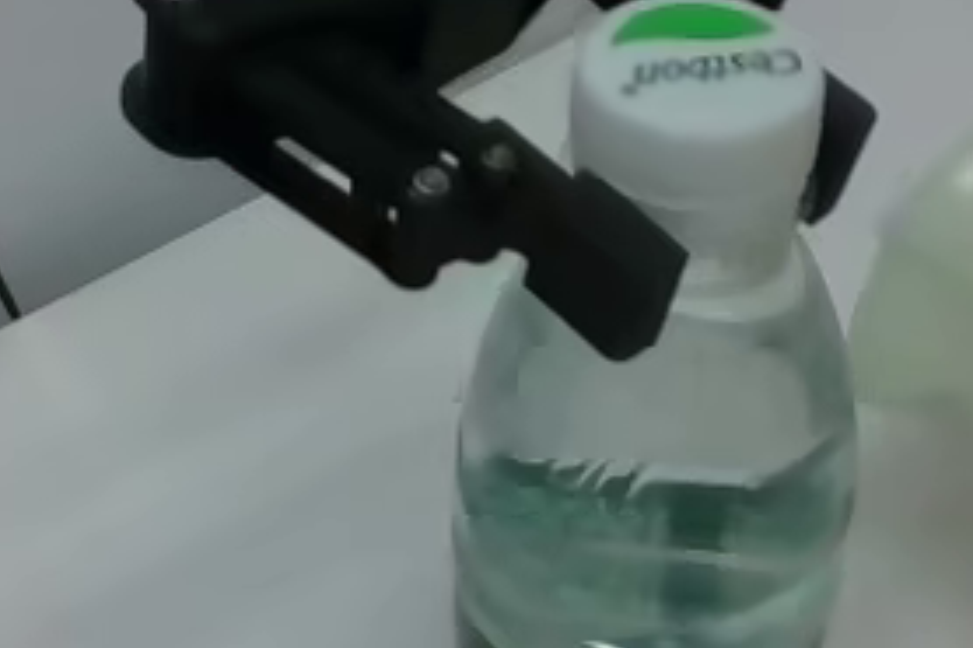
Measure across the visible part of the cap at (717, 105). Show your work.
True size ≈ 3.3 cm
Opposite edges: (576, 97), (821, 112)
Apparent size = √((821 - 576)² + (112 - 97)²) = 245 px
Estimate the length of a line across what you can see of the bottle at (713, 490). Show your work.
True size ≈ 6.0 cm
Opposite edges: (461, 478), (853, 498)
Apparent size = √((853 - 461)² + (498 - 478)²) = 393 px
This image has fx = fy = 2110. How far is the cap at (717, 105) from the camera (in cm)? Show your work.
Distance = focal length × true size / apparent size = 2110 × 3.3 / 245 = 28.4 cm
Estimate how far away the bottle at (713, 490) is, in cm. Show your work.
Distance = focal length × true size / apparent size = 2110 × 6.0 / 393 = 32.2 cm
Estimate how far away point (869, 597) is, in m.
0.45
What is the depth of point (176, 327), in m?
0.74
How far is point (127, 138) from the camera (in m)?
0.83
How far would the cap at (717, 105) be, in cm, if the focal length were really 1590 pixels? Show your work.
Distance = focal length × true size / apparent size = 1590 × 3.3 / 245 = 21.4 cm
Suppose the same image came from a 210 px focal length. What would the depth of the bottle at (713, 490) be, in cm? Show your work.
Distance = focal length × true size / apparent size = 210 × 6.0 / 393 = 3.2 cm
